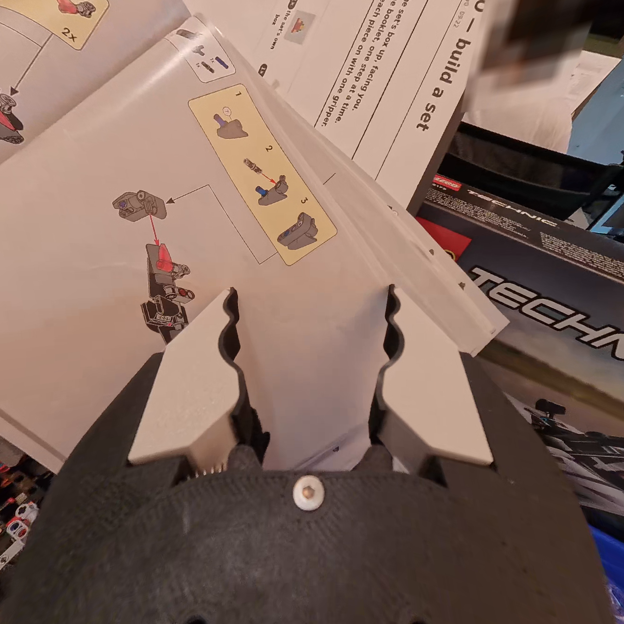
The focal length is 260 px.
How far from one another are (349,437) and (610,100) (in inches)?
274.84

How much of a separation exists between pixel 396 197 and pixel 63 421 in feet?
0.67

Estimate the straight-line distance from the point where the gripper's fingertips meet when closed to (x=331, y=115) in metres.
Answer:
0.10

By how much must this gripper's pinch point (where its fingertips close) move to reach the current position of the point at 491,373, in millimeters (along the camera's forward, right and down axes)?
(31, 125, 58)

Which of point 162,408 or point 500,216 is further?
point 500,216

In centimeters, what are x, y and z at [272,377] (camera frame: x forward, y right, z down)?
(14.7, -2.2, 3.7)

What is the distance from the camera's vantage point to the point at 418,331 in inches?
3.87

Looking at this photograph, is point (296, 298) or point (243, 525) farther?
point (296, 298)

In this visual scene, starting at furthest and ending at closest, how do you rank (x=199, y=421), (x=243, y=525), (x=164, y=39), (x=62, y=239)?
(x=164, y=39)
(x=62, y=239)
(x=199, y=421)
(x=243, y=525)

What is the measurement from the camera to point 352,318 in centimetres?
14.9

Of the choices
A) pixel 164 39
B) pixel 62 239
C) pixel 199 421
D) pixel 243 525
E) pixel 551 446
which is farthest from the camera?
pixel 551 446

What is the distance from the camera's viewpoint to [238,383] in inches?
2.99

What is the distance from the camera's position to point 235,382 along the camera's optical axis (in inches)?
3.01

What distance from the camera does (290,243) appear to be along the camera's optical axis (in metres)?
0.15

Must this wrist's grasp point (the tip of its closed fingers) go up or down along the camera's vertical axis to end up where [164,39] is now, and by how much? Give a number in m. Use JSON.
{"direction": "up", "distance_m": 0.139}

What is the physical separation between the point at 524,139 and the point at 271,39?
35.43 inches

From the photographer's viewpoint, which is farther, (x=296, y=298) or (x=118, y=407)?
(x=296, y=298)

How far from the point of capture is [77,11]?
5.41 inches

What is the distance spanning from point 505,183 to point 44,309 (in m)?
0.88

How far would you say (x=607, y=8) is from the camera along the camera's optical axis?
13.206ft

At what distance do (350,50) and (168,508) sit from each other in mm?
225

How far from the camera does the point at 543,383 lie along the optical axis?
0.17 m

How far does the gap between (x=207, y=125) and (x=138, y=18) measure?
0.07m

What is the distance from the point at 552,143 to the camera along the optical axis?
0.72m

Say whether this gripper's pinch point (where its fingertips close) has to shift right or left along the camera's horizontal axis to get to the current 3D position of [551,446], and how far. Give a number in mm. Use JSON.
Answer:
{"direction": "right", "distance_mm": 172}

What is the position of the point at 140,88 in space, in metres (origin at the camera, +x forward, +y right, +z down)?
(0.138, -0.090, -0.117)

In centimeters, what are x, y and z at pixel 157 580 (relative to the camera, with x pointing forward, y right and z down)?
(3.9, -2.3, 4.0)
